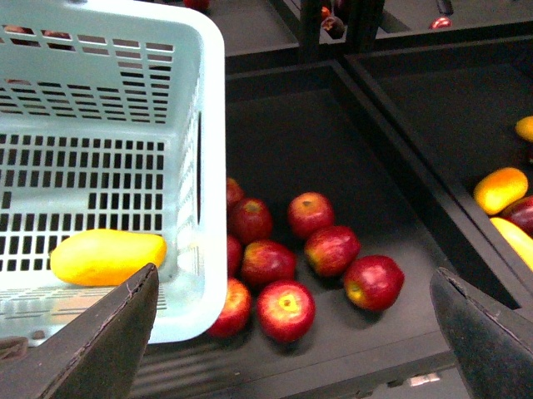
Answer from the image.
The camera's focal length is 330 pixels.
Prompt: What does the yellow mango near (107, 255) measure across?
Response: approx. 6.0 centimetres

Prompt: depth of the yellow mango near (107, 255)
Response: approx. 34.7 centimetres

